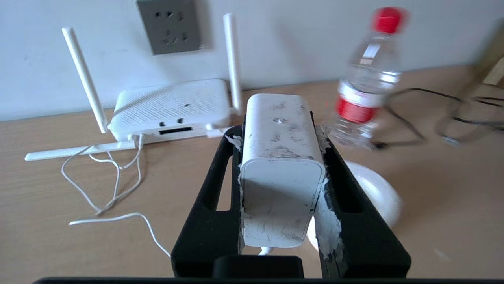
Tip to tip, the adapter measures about 6.8 centimeters.
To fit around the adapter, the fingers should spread 2.9 centimeters.
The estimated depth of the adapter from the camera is 8.5 centimeters.
